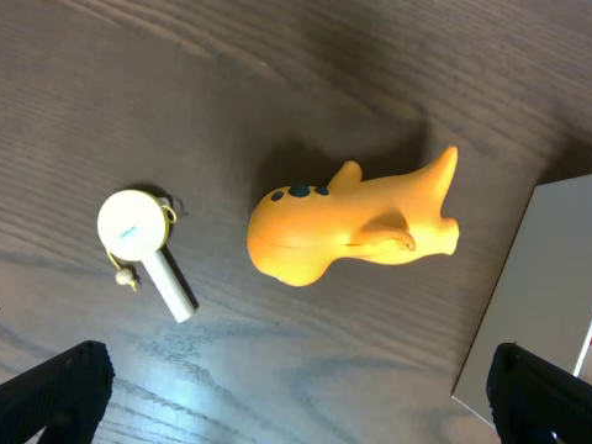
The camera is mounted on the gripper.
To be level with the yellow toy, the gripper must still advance 15.3 cm.
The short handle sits 21.3 cm from the gripper's fingertips.
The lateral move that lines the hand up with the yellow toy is 4.8 cm right.
